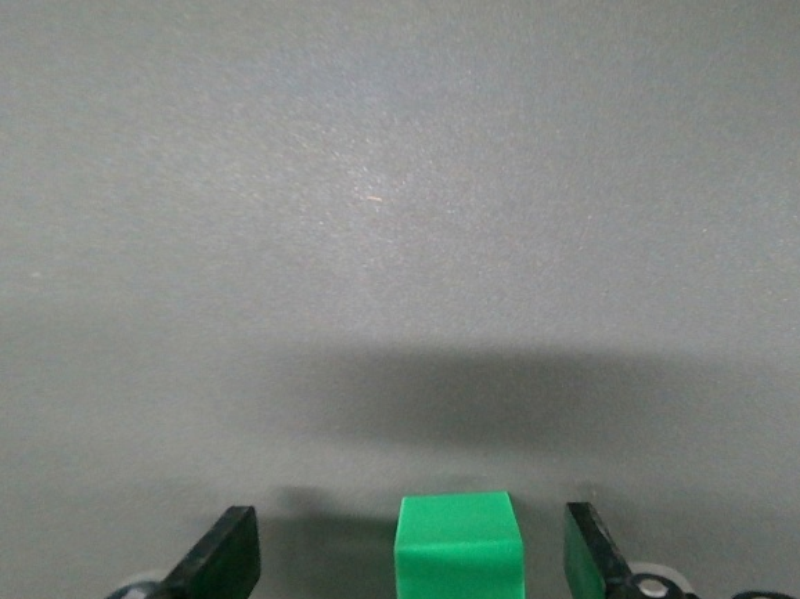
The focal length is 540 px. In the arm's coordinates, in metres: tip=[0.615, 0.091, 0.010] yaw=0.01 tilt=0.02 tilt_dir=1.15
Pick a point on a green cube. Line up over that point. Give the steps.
Green cube: pixel (460, 578)
Where the gripper would land: (413, 540)
Gap right in the image ≈ 0.014 m
Gap up in the image ≈ -0.001 m
Image right, in the arm's axes = (cos(yaw), sin(yaw)) = (cos(0.01), sin(0.01)) = (1.000, 0.010)
Image up, in the arm's axes = (-sin(yaw), cos(yaw)) = (-0.010, 1.000)
Move = gap right · image right + gap up · image up = 0.014 · (1.000, 0.010) + (-0.001) · (-0.010, 1.000) = (0.014, -0.001) m
New position = tip + move = (0.615, 0.091) + (0.014, -0.001) = (0.629, 0.090) m
Length of the move = √(0.014² + (-0.001)²) = 0.014 m
Already lined up (within 0.02 m)? 0.014 < 0.02, so yes
